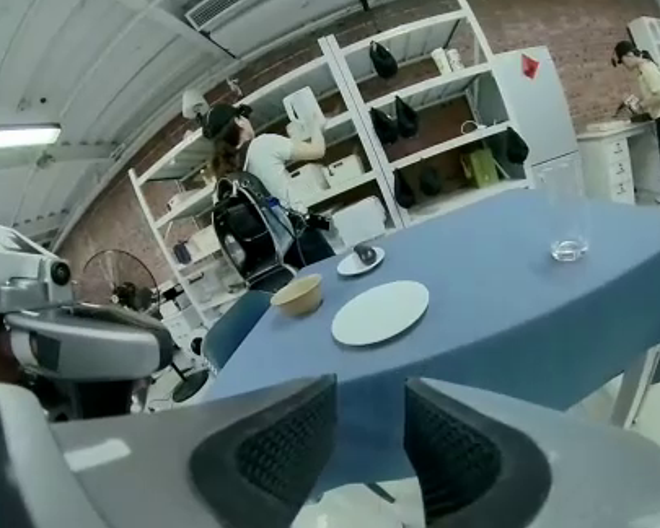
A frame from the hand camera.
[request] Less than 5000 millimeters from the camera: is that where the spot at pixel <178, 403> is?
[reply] Yes.
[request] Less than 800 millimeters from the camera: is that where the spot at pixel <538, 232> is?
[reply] Yes.
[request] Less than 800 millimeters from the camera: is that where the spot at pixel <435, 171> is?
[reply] No.
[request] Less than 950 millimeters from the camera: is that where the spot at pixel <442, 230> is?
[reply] Yes.
